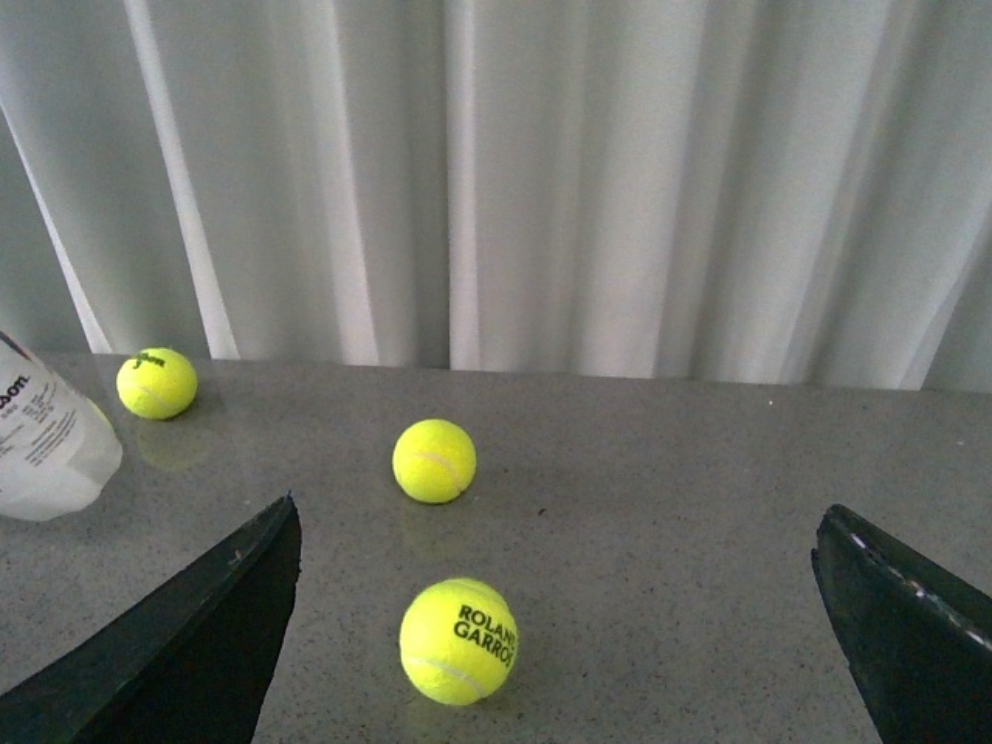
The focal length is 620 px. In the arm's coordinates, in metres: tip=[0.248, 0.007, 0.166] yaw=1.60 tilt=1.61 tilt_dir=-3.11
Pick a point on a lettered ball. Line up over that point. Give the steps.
Lettered ball: at (459, 639)
Going straight down, the gripper lands: below the picture
Gap right in the picture ≈ -0.032 m
Gap up in the picture ≈ 0.141 m
Picture right, in the arm's axes = (cos(yaw), sin(yaw)) = (cos(1.60), sin(1.60)) = (-0.029, 1.000)
Picture up, in the arm's axes = (-sin(yaw), cos(yaw)) = (-1.000, -0.029)
Move = gap right × picture right + gap up × picture up = -0.032 × (-0.029, 1.000) + 0.141 × (-1.000, -0.029) = (-0.140, -0.036) m
New position = tip + move = (0.248, 0.007) + (-0.140, -0.036) = (0.108, -0.029) m
Length of the move = √((-0.140)² + (-0.036)²) = 0.145 m
Lined up already (within 0.02 m)? 0.145 ≥ 0.02, so no
